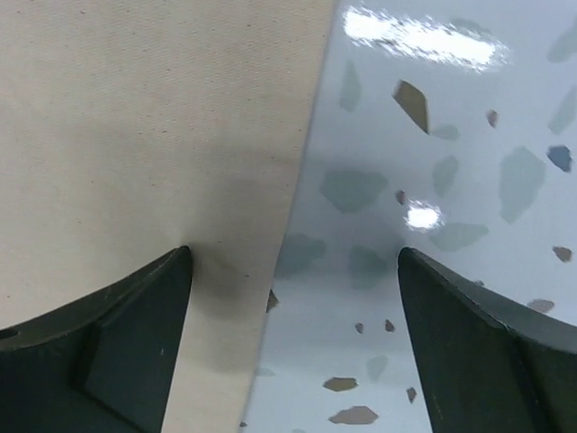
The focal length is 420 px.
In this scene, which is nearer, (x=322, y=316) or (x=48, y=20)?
(x=48, y=20)

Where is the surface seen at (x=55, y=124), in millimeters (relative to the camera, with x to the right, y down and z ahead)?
(-72, -28, 131)

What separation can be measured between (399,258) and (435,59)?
6.9 centimetres

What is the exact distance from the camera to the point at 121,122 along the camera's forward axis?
130mm

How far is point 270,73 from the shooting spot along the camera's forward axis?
12.5 centimetres

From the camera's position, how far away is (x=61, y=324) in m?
0.08

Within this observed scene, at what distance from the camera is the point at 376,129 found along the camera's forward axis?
133 mm

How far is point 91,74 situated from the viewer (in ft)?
0.41

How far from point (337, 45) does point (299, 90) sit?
0.056 ft

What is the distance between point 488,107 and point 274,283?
95 mm

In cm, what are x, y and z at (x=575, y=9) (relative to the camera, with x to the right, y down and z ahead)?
(8.3, -6.0, 11.8)

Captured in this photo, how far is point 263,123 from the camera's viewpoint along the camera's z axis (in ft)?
0.43

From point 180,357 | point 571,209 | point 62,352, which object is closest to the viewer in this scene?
point 62,352

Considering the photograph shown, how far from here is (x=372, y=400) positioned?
0.18 metres

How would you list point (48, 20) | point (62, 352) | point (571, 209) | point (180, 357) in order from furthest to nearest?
point (180, 357)
point (571, 209)
point (48, 20)
point (62, 352)

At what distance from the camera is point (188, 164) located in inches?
5.40

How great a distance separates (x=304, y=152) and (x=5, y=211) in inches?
4.02

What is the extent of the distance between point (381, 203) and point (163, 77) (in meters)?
0.08

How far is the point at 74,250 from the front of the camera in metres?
0.15

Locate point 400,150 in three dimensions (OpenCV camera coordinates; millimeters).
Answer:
(37, -21, 136)

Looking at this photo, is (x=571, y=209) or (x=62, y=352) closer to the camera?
(x=62, y=352)

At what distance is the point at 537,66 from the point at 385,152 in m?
0.05

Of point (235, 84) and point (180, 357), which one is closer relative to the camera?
point (235, 84)
